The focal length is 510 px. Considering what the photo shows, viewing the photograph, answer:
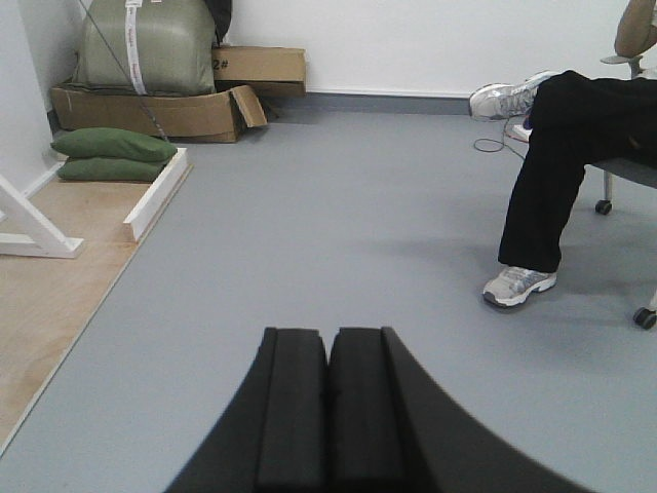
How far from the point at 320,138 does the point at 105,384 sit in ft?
5.744

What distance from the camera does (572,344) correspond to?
1.419 m

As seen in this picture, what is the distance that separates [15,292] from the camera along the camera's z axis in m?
1.539

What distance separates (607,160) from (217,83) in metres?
1.934

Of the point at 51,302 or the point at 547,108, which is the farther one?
the point at 51,302

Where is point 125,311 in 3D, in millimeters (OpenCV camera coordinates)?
(-587, 235, 1493)

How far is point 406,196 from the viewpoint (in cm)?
214.4

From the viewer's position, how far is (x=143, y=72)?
2377 mm

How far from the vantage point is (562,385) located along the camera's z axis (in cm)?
129.3

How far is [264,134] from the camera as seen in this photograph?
8.936 ft

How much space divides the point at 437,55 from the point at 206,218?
167.3 cm

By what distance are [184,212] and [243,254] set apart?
0.392 m

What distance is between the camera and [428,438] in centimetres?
8.7

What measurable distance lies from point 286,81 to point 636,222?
1.731 meters

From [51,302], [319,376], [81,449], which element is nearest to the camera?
[319,376]

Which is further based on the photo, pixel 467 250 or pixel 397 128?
pixel 397 128

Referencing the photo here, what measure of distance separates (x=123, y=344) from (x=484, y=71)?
2.390 meters

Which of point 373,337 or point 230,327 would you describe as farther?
point 230,327

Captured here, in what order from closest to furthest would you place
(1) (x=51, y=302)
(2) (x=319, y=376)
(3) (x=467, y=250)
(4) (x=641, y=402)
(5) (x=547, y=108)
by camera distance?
(2) (x=319, y=376), (4) (x=641, y=402), (5) (x=547, y=108), (1) (x=51, y=302), (3) (x=467, y=250)

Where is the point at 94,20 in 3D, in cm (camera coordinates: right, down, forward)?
(-107.4, -97.9, 237.6)

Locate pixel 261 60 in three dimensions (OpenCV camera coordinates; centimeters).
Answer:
(-34.5, -89.7, 267.3)

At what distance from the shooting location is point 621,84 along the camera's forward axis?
49.00 inches

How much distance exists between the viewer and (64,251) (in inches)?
66.07
